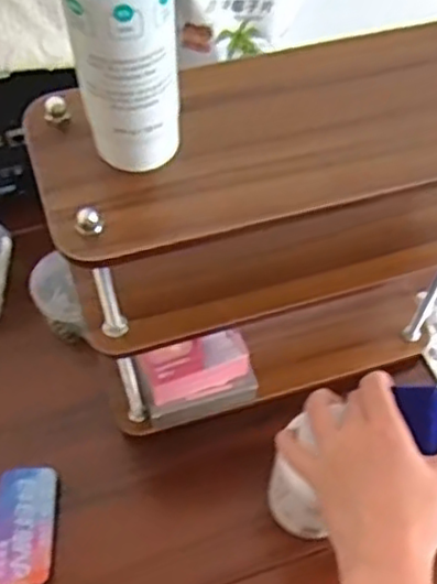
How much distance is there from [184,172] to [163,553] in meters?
0.345

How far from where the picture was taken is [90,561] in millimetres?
600

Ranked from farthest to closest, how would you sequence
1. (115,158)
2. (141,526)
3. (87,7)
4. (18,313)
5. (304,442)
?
(18,313)
(141,526)
(304,442)
(115,158)
(87,7)

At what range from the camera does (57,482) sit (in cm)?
62.2

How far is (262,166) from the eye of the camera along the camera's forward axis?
1.394ft

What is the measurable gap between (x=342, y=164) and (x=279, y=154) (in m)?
0.037

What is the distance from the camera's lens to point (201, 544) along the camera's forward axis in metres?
0.615

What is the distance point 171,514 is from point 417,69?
1.346 ft

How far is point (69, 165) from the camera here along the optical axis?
424 millimetres

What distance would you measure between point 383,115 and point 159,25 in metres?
0.156

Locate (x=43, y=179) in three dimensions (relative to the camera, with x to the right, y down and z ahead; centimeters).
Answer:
(-9.5, -6.1, 41.8)

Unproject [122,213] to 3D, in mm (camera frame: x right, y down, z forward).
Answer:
(-51, -42, 409)

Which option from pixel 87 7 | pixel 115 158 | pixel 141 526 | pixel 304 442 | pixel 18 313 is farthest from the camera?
pixel 18 313

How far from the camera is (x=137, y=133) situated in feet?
1.289

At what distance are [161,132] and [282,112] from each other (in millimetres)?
86

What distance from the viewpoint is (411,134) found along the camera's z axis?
0.435 m

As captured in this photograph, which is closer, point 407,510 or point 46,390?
point 407,510

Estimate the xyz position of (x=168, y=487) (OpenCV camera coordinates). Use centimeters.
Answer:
(-4.4, 17.3, 64.8)

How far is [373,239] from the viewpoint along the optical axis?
0.533m

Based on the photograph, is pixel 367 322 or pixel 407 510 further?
pixel 367 322

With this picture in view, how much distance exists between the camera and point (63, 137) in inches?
17.01

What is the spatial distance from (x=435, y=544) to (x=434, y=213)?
24.9 centimetres

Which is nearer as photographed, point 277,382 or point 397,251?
point 397,251
